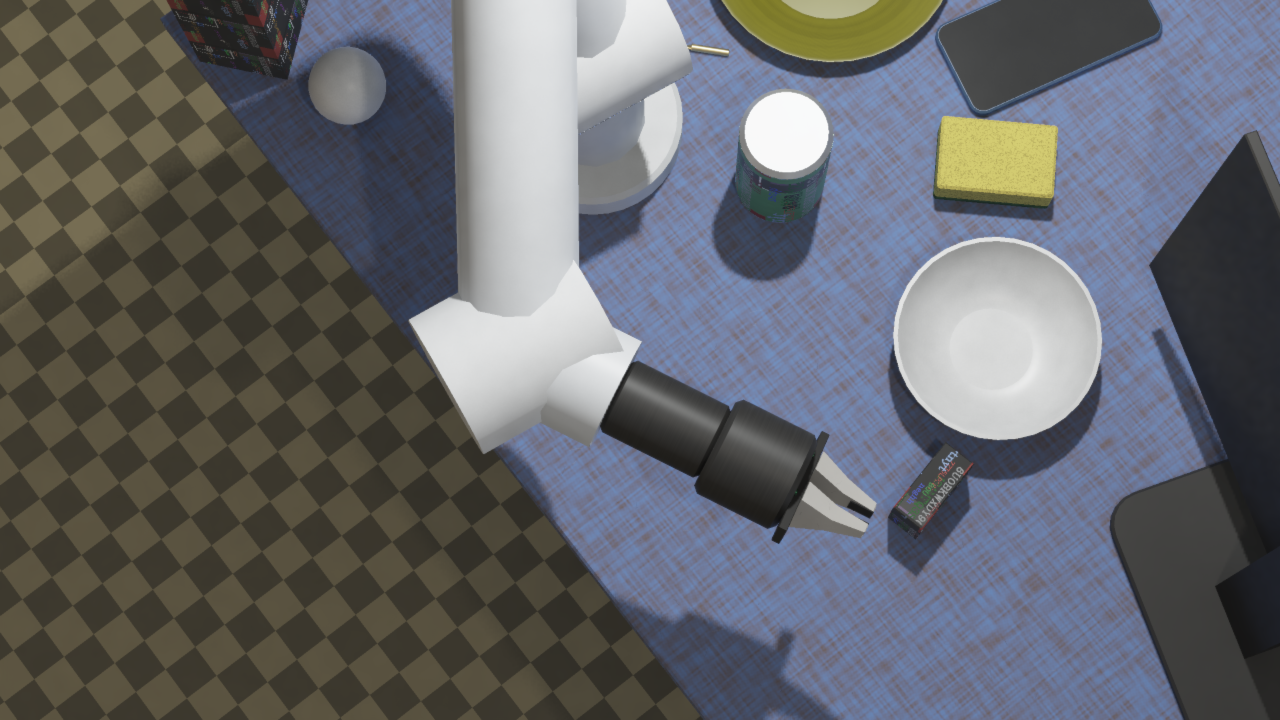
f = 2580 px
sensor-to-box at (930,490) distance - 1.81 metres
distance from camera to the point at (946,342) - 1.88 metres
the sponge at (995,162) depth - 1.88 metres
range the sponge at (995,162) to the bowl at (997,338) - 0.13 metres
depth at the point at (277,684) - 2.77 metres
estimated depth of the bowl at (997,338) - 1.88 metres
